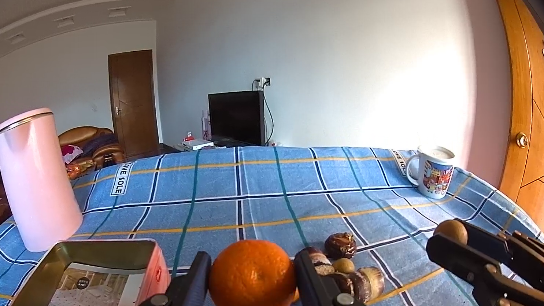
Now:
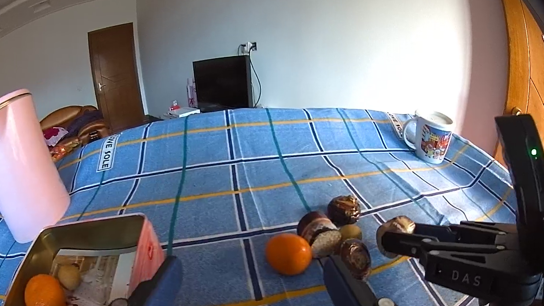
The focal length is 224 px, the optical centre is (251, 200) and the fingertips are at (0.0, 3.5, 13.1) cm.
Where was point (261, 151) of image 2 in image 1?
[267, 188]
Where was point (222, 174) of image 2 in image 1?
[229, 209]
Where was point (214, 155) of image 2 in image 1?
[222, 190]
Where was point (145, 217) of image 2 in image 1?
[156, 242]
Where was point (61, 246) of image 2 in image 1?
[73, 260]
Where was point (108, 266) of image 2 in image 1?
[117, 284]
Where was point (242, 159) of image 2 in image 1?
[248, 195]
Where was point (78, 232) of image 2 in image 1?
[91, 250]
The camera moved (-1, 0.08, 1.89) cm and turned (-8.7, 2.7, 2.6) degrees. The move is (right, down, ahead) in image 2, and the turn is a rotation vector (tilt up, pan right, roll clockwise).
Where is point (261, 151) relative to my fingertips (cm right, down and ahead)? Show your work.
In image 1: (267, 188)
Lens distortion: small
Without the rotation = (267, 188) rotated by (8.7, -2.7, -2.6) degrees = (255, 153)
Disparity in x = 255 - 261 = -6 px, too small to triangulate
Depth ~ 36.6 cm
Right of the camera = (x - centre x) * depth / focal length = (261 - 251) * 36.6 / 224 = 1.6 cm
Down from the camera = (y - centre y) * depth / focal length = (151 - 200) * 36.6 / 224 = -8.0 cm
From the fingertips = (right, down, depth) - fingertips = (1.6, -8.0, 36.6) - (0.0, 3.5, 13.1) = (1.6, -11.5, 23.5) cm
Would closing now pinch that exact spot? no
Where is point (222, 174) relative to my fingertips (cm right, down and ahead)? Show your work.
In image 1: (229, 209)
Lens distortion: small
Without the rotation = (229, 209) rotated by (8.7, -2.7, -2.6) degrees = (218, 176)
Disparity in x = 218 - 222 = -4 px, too small to triangulate
Depth ~ 32.9 cm
Right of the camera = (x - centre x) * depth / focal length = (222 - 251) * 32.9 / 224 = -4.3 cm
Down from the camera = (y - centre y) * depth / focal length = (174 - 200) * 32.9 / 224 = -3.8 cm
From the fingertips = (right, down, depth) - fingertips = (-4.3, -3.8, 32.9) - (0.0, 3.5, 13.1) = (-4.3, -7.3, 19.8) cm
Would closing now pinch that exact spot? no
